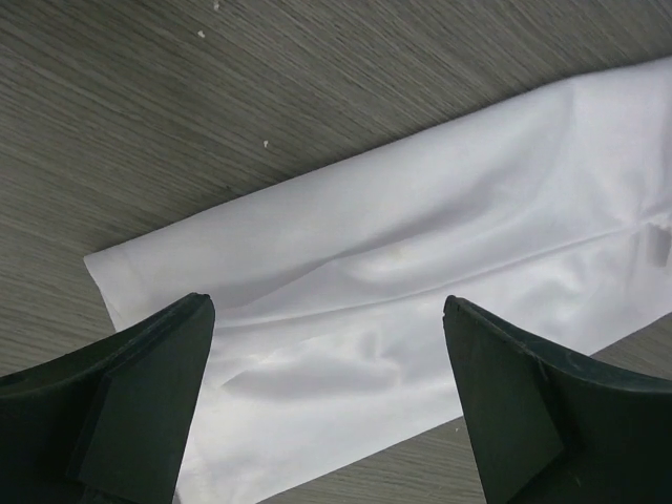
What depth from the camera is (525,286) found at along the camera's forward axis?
11.33 inches

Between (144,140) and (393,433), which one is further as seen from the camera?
(393,433)

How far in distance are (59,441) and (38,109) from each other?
162mm

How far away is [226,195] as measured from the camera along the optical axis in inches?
8.12

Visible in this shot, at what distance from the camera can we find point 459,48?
0.752ft

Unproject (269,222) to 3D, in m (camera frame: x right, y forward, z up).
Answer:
(-0.035, 0.216, 0.017)

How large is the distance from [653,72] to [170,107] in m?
0.314

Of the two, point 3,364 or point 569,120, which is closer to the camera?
point 3,364

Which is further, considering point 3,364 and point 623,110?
point 623,110

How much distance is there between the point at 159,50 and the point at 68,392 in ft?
0.540

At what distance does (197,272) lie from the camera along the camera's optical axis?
209mm

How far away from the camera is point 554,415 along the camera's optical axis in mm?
76

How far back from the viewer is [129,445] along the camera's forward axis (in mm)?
88

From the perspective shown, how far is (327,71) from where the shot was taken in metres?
0.208

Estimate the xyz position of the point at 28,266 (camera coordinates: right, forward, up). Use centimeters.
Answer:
(-13.9, 18.4, -0.5)

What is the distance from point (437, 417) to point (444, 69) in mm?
225

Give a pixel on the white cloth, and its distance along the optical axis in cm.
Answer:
(419, 231), 24.9 cm

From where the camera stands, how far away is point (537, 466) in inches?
3.23
